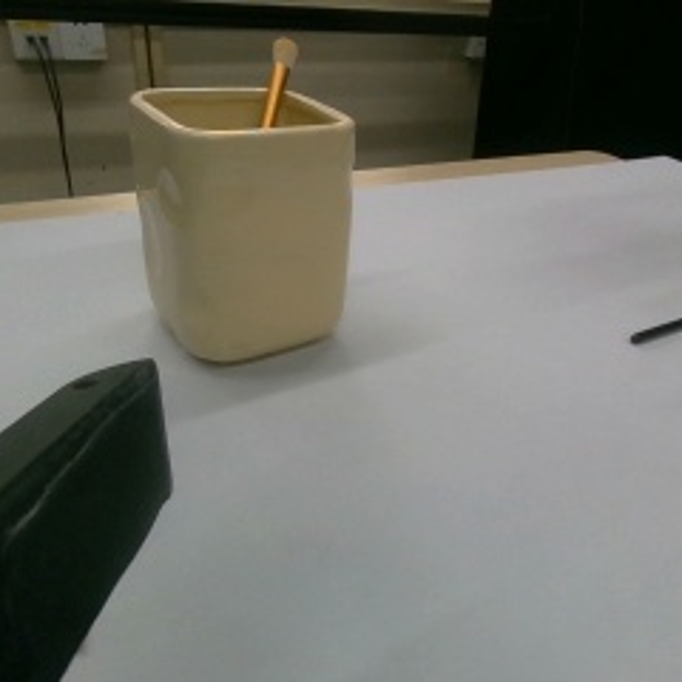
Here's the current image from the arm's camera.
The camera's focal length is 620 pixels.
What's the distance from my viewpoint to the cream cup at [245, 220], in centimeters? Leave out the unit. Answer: 25.4
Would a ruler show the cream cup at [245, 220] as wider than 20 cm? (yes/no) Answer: No
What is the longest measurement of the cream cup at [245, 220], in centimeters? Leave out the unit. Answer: 13.5
